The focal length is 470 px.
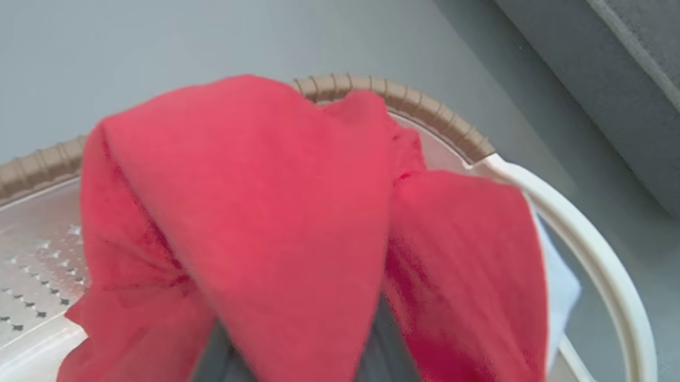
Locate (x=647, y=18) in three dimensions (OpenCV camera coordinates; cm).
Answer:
(19.0, -10.7, 30.0)

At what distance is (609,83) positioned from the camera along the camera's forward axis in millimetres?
349

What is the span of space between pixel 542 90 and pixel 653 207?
15.0 centimetres

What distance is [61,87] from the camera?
1.007ft

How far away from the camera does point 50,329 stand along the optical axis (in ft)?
0.72

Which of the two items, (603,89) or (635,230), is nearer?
(603,89)

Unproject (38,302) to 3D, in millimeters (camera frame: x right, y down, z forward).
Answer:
(-132, 49, 191)

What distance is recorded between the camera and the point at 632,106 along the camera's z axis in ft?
1.13

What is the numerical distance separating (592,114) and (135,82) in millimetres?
355

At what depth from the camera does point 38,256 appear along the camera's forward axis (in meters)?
0.16

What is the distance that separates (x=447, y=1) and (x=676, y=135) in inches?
9.00

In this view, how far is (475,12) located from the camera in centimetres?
46.3

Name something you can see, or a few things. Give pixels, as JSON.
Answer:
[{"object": "vivid clothing", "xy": [273, 215]}]

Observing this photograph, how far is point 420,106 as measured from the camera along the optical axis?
0.18 metres

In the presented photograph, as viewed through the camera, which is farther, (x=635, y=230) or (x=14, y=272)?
(x=635, y=230)

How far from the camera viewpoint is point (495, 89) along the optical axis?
0.44 meters

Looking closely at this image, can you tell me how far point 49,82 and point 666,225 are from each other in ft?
1.76
